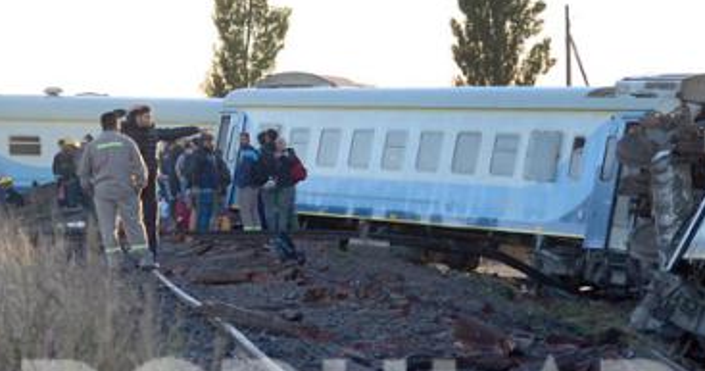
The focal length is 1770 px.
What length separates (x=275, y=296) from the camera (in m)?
17.9

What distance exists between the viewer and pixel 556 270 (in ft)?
80.5

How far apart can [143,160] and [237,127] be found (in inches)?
667

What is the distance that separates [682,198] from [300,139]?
16786 millimetres

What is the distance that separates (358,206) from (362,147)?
1.05 meters

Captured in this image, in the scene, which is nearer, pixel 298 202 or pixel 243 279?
pixel 243 279

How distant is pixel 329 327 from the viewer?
48.9 feet

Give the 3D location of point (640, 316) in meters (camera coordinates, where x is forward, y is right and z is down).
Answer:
(15.65, 2.56, 1.16)

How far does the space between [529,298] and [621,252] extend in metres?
1.59

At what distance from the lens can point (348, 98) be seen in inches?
1253

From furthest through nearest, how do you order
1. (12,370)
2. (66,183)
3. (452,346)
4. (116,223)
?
(66,183) → (116,223) → (452,346) → (12,370)

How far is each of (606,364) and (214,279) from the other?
826 cm

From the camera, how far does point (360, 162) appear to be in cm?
3104

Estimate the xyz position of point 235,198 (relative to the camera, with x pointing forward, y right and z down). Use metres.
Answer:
(33.66, -2.21, 0.25)

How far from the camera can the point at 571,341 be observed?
48.1ft

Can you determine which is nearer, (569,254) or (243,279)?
(243,279)

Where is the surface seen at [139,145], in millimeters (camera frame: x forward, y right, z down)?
(19547, -2334, -444)

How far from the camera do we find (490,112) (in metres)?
27.7

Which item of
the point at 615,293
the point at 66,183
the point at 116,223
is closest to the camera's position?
the point at 116,223

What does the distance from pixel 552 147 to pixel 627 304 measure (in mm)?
4044

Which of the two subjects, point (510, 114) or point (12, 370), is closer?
point (12, 370)

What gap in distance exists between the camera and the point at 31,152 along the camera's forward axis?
139ft

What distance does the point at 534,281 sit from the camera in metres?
25.0
